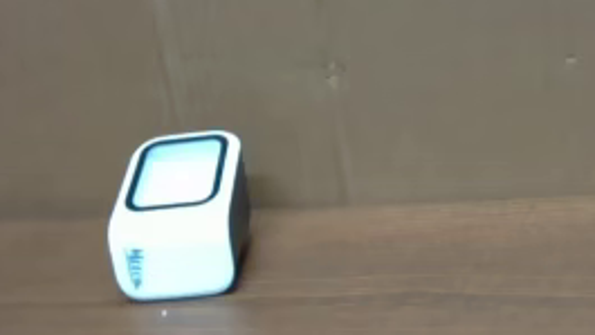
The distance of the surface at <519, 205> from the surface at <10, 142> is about 49 centimetres.
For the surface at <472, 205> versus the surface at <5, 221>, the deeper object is the surface at <5, 221>.
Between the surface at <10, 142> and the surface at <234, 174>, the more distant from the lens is the surface at <10, 142>.
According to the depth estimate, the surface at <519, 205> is 60 centimetres from the camera.
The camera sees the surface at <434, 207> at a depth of 62 centimetres.
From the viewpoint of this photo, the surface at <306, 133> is 65 centimetres away.
